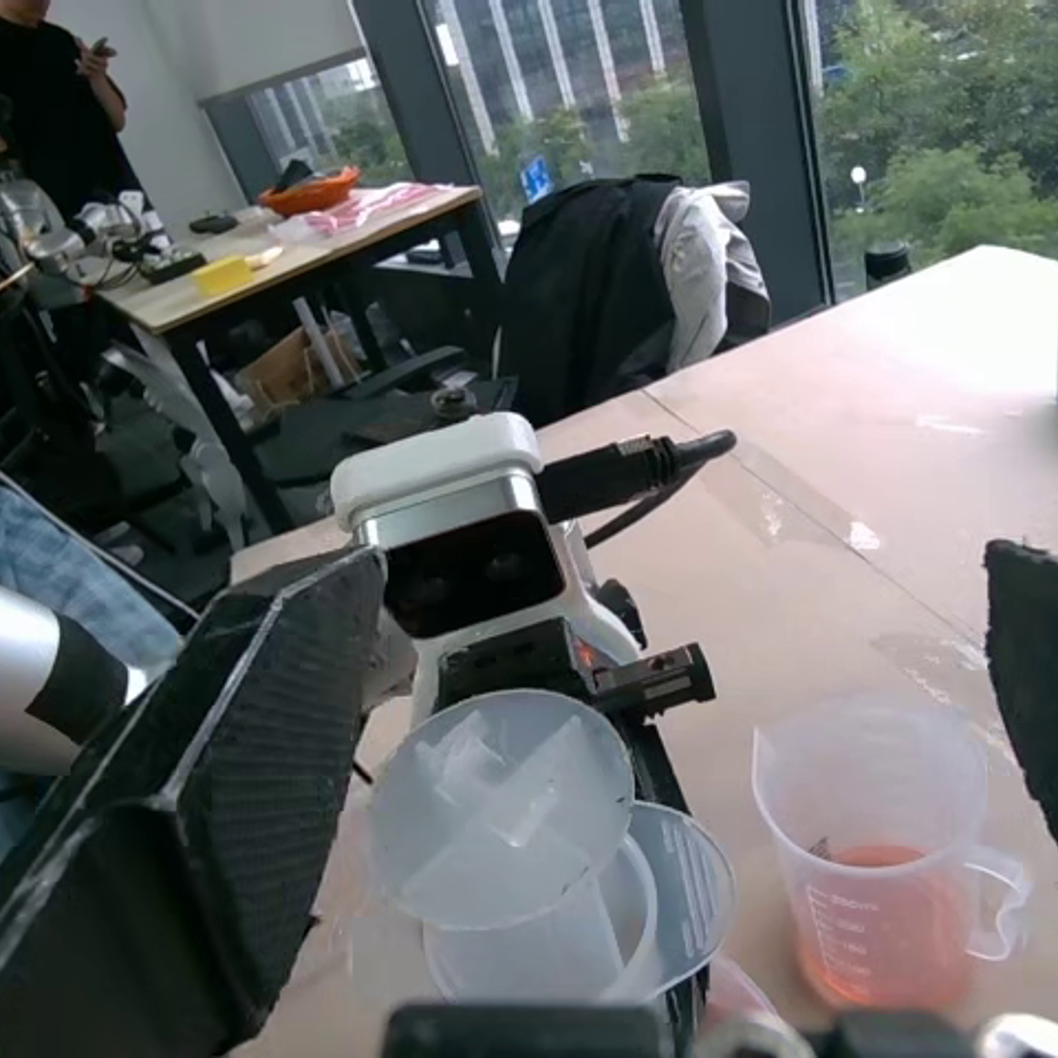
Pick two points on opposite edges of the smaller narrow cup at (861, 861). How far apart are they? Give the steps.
Physical size ~ 6.2 cm
Opposite edges: (785, 882), (983, 829)
Size in pixels = sqrt((983 - 785)**2 + (882 - 829)**2) = 205 px
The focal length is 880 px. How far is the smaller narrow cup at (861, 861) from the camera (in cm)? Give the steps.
Depth = focal length * physical size / size in pixels = 880 * 6.2 / 205 = 26.6 cm
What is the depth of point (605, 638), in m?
0.228
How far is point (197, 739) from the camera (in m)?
0.063
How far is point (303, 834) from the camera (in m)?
0.078
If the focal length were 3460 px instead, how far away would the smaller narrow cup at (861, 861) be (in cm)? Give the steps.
Depth = focal length * physical size / size in pixels = 3460 * 6.2 / 205 = 104.6 cm
